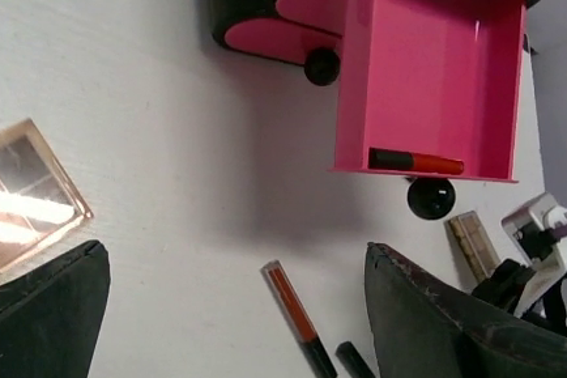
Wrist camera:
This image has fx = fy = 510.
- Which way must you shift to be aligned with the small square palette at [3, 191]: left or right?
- Left
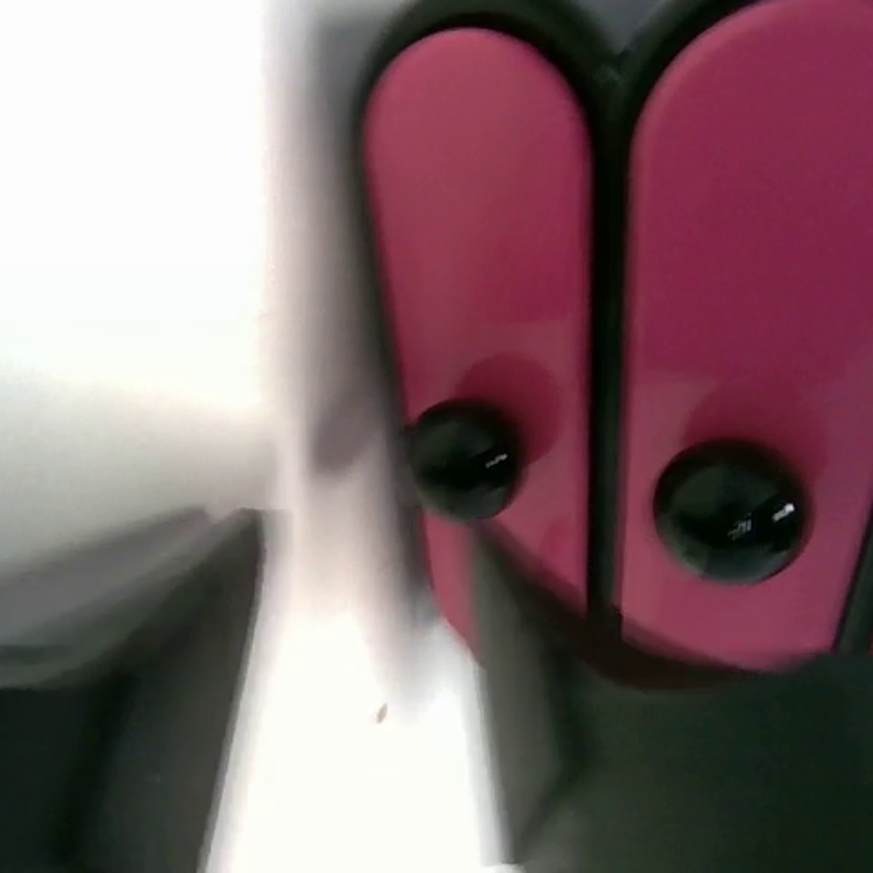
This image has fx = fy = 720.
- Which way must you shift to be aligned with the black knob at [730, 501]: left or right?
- Right
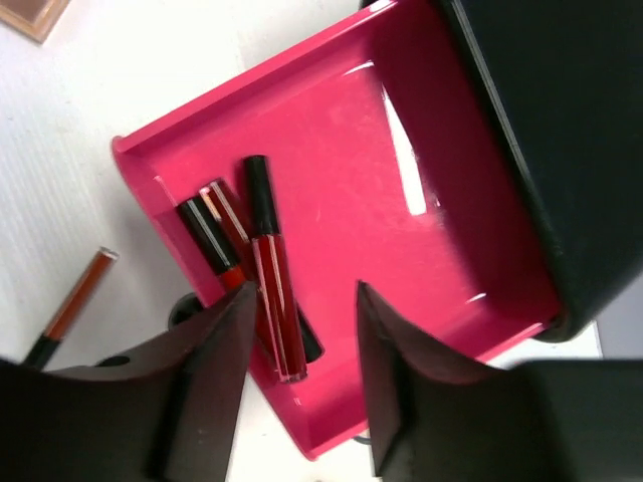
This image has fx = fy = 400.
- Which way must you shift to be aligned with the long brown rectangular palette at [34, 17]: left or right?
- Left
